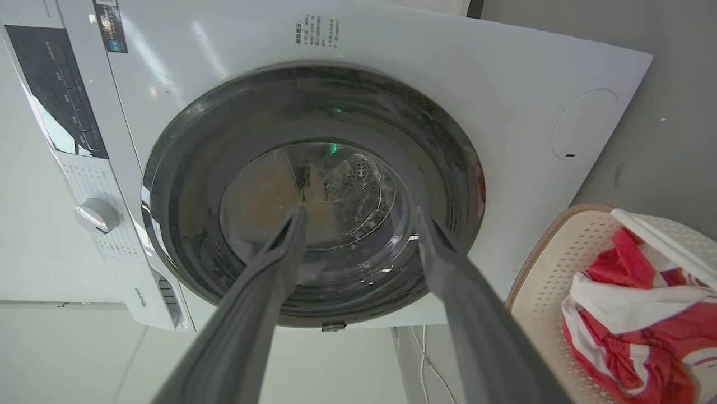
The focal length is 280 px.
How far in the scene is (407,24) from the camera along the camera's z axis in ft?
1.039

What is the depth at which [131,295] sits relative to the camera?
0.496 metres

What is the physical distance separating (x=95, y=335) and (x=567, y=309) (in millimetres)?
1722

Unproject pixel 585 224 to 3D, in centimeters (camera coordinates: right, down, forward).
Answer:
(32.2, 3.5, 38.0)

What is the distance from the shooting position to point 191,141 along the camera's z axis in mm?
308

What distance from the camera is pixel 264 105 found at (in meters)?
0.303

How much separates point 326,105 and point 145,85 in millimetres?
218

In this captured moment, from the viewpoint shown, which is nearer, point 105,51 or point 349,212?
point 105,51

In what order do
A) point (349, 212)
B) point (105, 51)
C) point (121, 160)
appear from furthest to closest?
point (349, 212) → point (121, 160) → point (105, 51)

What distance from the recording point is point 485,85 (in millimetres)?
367

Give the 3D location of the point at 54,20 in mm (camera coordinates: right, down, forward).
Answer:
(-342, -203, 292)

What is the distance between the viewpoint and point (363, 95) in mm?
306

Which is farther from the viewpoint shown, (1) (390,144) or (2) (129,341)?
(2) (129,341)

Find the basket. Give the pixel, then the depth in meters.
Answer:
(552, 247), 0.411 meters

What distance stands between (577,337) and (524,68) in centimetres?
41.3

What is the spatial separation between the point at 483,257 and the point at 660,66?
1.305 feet

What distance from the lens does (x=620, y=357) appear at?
38.6 centimetres

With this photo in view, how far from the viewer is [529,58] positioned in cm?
35.6
